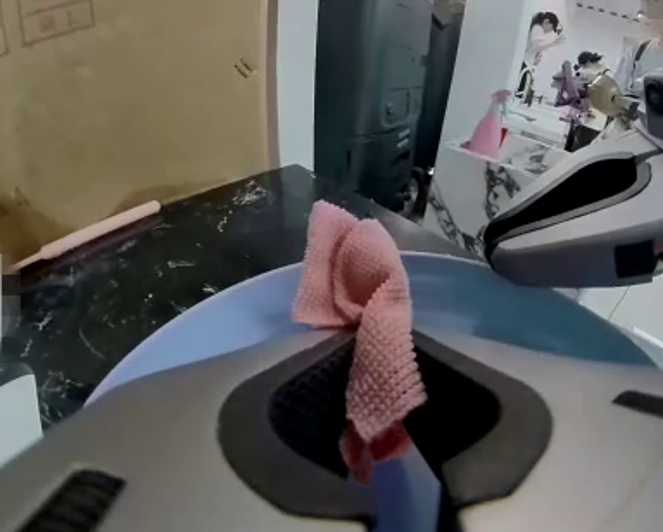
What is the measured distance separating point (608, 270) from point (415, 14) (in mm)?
908

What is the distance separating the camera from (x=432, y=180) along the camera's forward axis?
24.60 inches

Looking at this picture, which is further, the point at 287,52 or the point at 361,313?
the point at 287,52

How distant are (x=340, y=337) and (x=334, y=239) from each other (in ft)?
0.151

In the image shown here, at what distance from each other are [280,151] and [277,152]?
1.4 centimetres

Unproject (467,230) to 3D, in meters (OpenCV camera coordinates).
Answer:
(0.353, -0.082, 0.623)

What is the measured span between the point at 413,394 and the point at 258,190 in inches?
9.40

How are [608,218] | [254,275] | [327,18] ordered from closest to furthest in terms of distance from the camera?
1. [608,218]
2. [254,275]
3. [327,18]

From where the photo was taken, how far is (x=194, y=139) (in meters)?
0.209

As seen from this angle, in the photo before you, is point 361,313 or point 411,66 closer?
point 361,313

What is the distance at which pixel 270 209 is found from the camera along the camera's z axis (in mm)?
239

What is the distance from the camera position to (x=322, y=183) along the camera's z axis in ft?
0.910

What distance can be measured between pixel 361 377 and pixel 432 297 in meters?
0.072

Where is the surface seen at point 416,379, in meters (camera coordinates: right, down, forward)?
(0.027, 0.039, 0.085)

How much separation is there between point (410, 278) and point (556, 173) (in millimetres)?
111

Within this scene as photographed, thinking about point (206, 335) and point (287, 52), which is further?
point (287, 52)

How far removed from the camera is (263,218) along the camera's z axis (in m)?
0.228

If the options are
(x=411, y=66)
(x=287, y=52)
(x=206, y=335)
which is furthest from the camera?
(x=411, y=66)

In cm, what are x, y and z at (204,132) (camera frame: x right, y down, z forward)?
(-12.1, -11.5, 21.1)

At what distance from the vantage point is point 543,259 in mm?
94

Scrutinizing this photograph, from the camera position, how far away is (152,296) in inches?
6.46

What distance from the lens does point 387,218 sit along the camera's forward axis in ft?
0.760

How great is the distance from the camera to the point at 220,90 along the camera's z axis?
0.190 meters
